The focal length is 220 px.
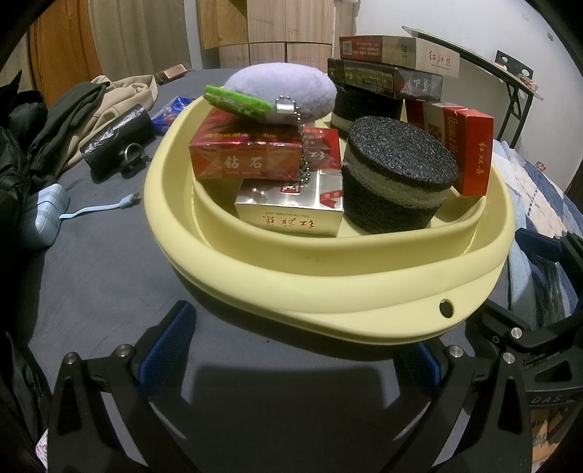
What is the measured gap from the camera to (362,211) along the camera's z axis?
0.12 metres

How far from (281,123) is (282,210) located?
4.4cm

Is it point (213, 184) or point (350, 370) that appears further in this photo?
point (213, 184)

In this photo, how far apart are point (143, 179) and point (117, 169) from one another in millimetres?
50

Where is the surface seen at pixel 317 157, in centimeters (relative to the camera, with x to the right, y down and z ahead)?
(1.6, -4.9, 12.5)

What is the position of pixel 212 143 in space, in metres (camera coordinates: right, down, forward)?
(-0.036, -0.045, 0.093)

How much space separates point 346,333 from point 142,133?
0.23 m

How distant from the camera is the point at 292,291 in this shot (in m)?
0.07

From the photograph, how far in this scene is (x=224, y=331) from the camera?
0.10 metres

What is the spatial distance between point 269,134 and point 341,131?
0.10 meters

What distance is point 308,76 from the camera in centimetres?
8.7

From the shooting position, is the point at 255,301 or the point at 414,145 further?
the point at 414,145

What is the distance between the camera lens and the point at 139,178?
6.12 inches

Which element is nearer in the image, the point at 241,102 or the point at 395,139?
the point at 241,102

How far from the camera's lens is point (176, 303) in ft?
0.31

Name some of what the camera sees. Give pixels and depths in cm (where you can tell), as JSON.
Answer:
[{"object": "black pouch", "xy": [117, 138], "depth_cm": 14.7}, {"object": "lilac plush keychain", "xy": [284, 91], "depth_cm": 8.5}, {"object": "blue case", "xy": [44, 215]}, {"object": "black foam cylinder", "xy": [399, 178], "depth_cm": 8.8}, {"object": "silver box", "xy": [292, 215], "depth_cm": 11.0}, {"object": "pale yellow basin", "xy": [328, 280], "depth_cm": 7.0}]

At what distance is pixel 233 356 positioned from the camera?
9.1 centimetres

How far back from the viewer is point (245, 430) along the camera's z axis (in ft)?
0.23
